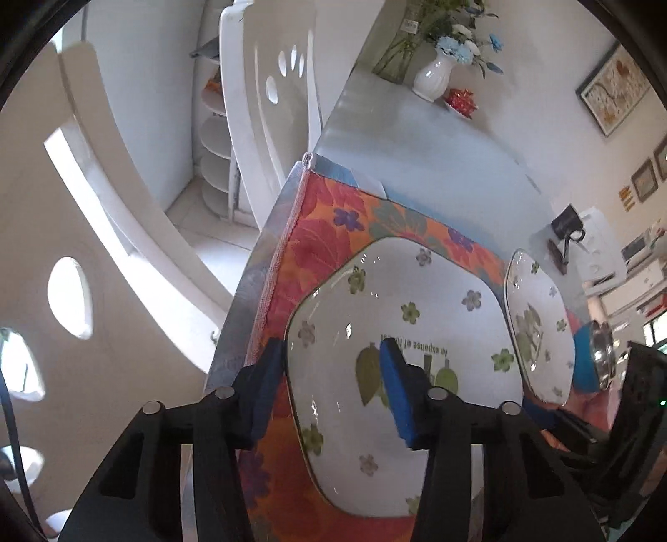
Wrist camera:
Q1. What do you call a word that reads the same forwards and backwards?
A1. A word that reads the same both ways is called a palindrome.

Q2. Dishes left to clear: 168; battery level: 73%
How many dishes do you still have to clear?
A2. I still have 168 dishes to clear.

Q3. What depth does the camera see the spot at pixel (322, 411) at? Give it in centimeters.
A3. 11.7

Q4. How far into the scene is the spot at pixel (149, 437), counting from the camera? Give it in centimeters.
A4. 5.0

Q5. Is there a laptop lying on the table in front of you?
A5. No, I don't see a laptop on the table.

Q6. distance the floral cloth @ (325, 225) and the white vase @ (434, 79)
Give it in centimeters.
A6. 64.7

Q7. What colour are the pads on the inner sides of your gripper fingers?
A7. The pads on my gripper fingers are blue.

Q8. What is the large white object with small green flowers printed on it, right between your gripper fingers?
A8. It is a plate.

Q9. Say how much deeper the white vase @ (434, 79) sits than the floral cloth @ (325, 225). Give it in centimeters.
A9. 30.0

